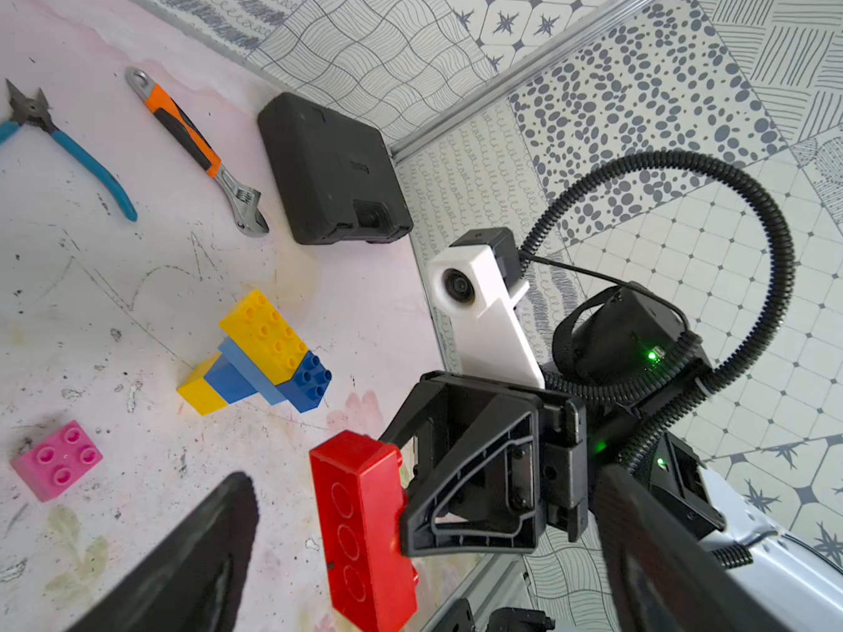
Counting only the direction the gripper points, the pink square brick is ahead of the jaw tips by 0.12 m.
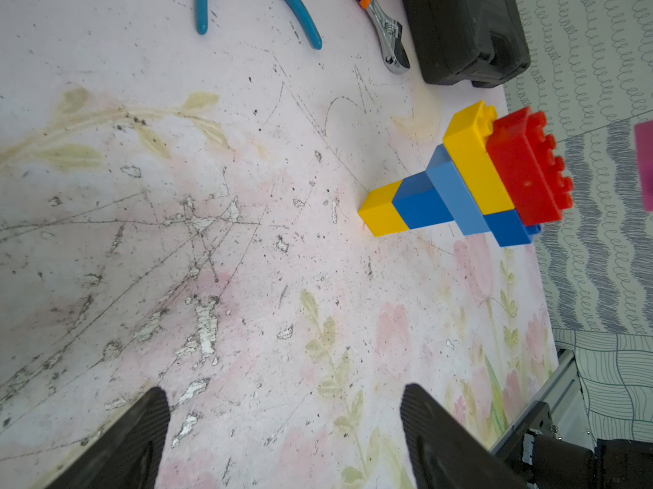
Counting only the direction the gripper points, the toy blocks near x=466, y=181 is ahead of the jaw tips by 0.13 m.
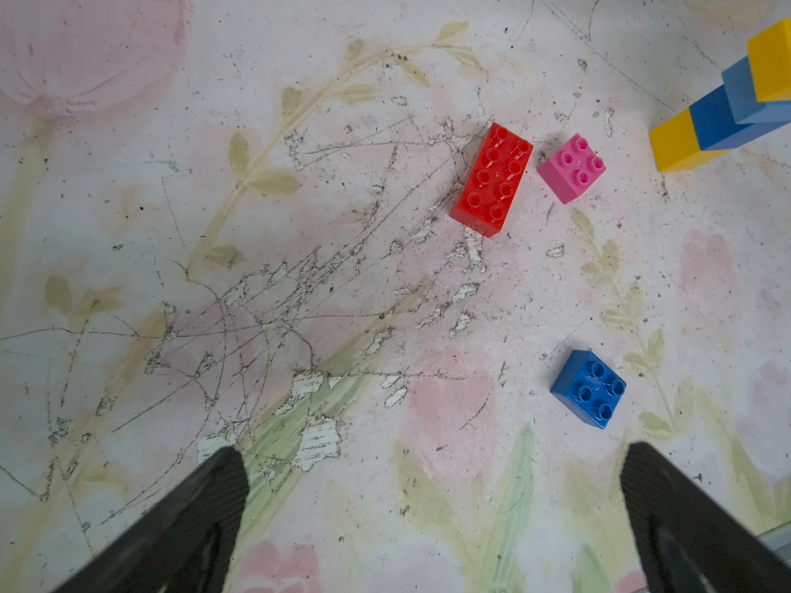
Counting only the direction the gripper points, the red oblong brick near x=491, y=180 is ahead of the jaw tips by 0.18 m.
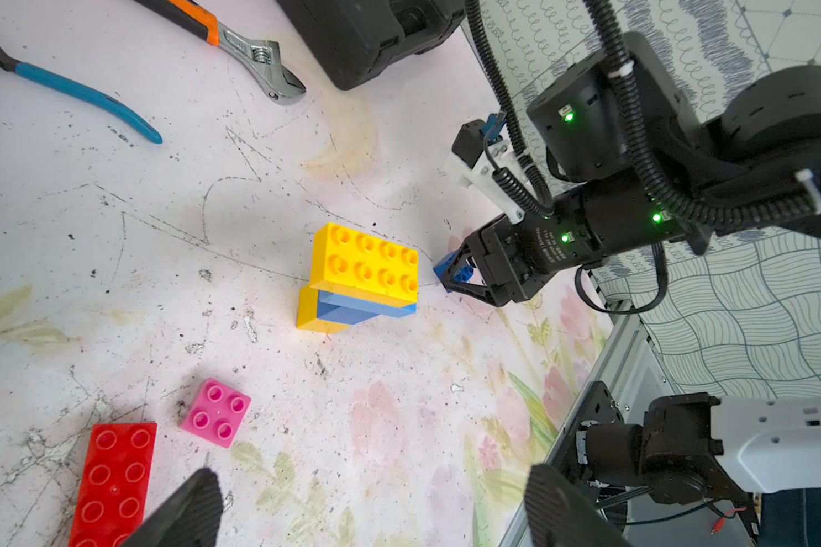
Counting only the direction the gripper points, the part-built spoon is ahead of the jaw tips by 0.12 m.
